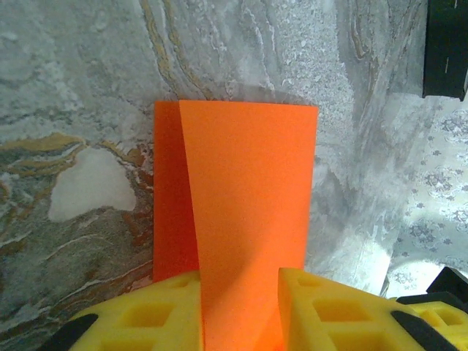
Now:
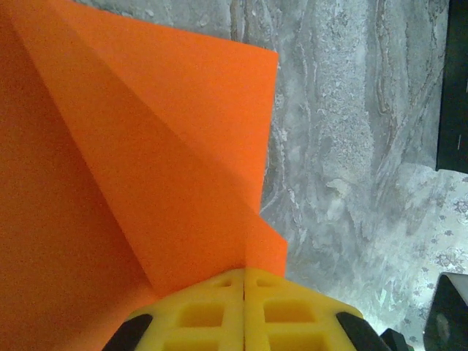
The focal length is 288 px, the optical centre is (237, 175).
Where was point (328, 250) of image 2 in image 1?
[315, 216]
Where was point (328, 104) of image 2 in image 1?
[295, 71]
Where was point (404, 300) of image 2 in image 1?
[396, 225]
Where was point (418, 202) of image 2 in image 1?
[405, 135]
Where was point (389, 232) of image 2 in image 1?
[377, 174]
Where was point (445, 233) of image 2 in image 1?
[433, 154]
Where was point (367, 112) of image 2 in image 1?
[343, 64]
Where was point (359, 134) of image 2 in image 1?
[336, 90]
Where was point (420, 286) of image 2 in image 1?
[410, 207]
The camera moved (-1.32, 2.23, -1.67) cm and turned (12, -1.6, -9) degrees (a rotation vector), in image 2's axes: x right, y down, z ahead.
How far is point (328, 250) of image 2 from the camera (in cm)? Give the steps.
Match in image 1: (315, 216)
Lens distortion: small
With the camera's turn undone = (315, 216) rotated by (-12, 1.6, 9) degrees = (316, 294)
Disparity in y = 294 − 250 = 44 px
Pixels from centre = 294 − 175 = 119 px
Depth = (focal length × move down − pixels from centre × move ahead) ÷ disparity = (288 × 2.23 − 119 × (-1.67)) ÷ 44 = (642.24 − (-198.73)) ÷ 44 = 840.97 ÷ 44 = 19.1 cm
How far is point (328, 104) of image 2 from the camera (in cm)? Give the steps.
Match in image 1: (295, 71)
Lens distortion: small
With the camera's turn undone = (295, 71) rotated by (-12, 1.6, 9) degrees = (311, 145)
Disparity in y = 145 − 104 = 41 px
Pixels from centre = 145 − 175 = -30 px
Depth = (focal length × move down − pixels from centre × move ahead) ÷ disparity = (288 × 2.23 − (-30) × (-1.67)) ÷ 41 = (642.24 − 50.1) ÷ 41 = 592.14 ÷ 41 = 14.4 cm
